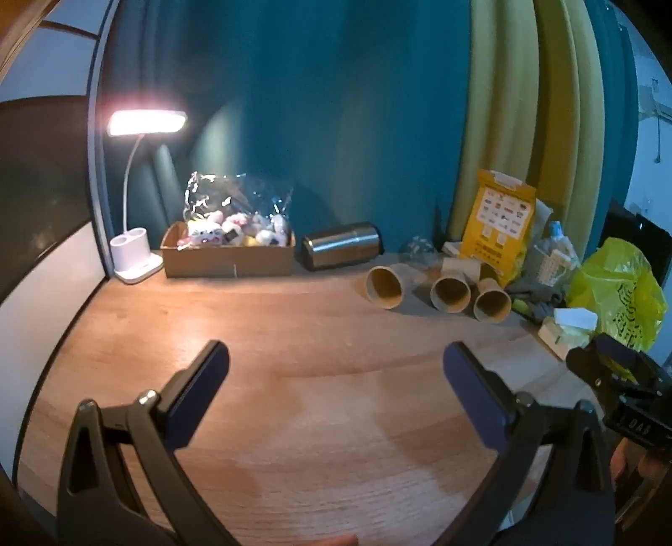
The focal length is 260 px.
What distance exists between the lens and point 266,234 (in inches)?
18.83

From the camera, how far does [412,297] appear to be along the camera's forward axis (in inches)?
18.86

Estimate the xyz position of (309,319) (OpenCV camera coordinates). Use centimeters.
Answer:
(-3.8, 7.3, 39.1)

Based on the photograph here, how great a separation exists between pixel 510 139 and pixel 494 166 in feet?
0.326

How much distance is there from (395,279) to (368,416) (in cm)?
28.5

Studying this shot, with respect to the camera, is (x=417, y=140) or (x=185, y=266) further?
(x=417, y=140)

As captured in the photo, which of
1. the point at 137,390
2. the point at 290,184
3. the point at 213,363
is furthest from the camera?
the point at 290,184

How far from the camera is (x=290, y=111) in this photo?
426 millimetres

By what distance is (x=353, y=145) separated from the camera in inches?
19.60

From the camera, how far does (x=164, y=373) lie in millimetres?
251

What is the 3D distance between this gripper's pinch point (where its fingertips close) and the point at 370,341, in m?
0.249

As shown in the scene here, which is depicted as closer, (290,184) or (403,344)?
(403,344)

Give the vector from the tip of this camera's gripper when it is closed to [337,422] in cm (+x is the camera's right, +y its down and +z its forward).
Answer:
(0.3, 12.7, 11.3)

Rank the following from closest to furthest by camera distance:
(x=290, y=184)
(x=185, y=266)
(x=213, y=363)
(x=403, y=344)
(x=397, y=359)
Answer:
(x=213, y=363) < (x=397, y=359) < (x=403, y=344) < (x=185, y=266) < (x=290, y=184)

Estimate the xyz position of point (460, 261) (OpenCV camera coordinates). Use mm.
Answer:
(271, -23, 510)

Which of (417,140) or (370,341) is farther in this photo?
(417,140)

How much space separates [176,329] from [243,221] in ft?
0.772

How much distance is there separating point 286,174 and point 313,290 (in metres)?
0.248

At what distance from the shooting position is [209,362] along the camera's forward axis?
0.086m

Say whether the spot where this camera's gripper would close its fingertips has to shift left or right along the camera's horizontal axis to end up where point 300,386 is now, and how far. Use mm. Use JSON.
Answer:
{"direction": "left", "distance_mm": 41}

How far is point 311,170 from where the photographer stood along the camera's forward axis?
51.2 centimetres

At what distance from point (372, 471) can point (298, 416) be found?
99 mm

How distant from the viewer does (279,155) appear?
0.474m

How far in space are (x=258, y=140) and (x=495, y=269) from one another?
57.6 cm

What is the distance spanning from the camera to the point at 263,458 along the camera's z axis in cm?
19.4

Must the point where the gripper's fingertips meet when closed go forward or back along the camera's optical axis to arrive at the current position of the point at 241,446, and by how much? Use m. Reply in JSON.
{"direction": "forward", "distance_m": 0.069}

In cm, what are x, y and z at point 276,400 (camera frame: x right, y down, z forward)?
(-6.5, 14.4, 25.8)
